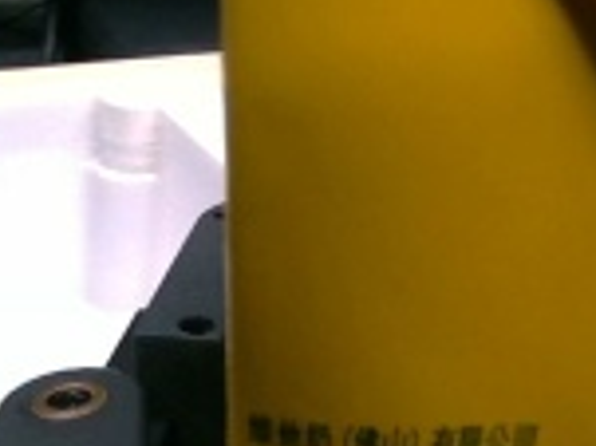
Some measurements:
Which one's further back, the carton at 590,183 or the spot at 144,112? The spot at 144,112 is the farther one.
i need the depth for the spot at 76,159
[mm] That's 275 mm.
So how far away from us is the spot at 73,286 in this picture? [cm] Depth: 29.4 cm.
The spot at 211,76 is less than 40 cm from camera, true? no
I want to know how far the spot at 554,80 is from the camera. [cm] Somewhere near 4.2 cm.
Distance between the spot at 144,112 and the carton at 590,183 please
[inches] Around 9.2 in, point to point.
